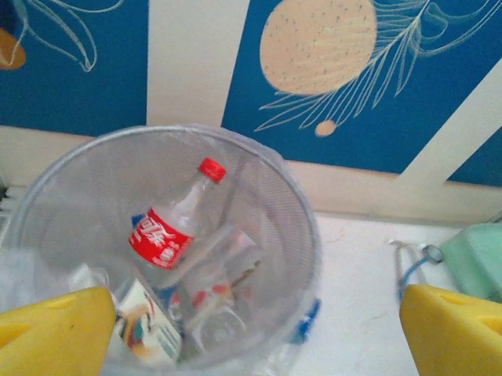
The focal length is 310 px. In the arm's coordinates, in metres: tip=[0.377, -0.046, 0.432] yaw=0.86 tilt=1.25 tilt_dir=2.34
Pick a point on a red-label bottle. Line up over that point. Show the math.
Red-label bottle: at (168, 227)
Going straight down, the gripper lands: below the picture
Offset right in the picture ≈ -0.045 m
Offset up in the picture ≈ 0.162 m
Picture right, in the arm's axes = (cos(yaw), sin(yaw)) = (cos(0.86), sin(0.86)) = (0.652, 0.758)
Picture up, in the arm's axes = (-sin(yaw), cos(yaw)) = (-0.758, 0.652)
Move = offset right * picture right + offset up * picture up = -0.045 * (0.652, 0.758) + 0.162 * (-0.758, 0.652) = (-0.152, 0.072) m
Target = tip + move = (0.377, -0.046) + (-0.152, 0.072) = (0.225, 0.026) m
Length of the move = sqrt((-0.152)^2 + 0.072^2) = 0.168 m
Lined up before the move (within 0.02 m)? 0.168 >= 0.02, so no
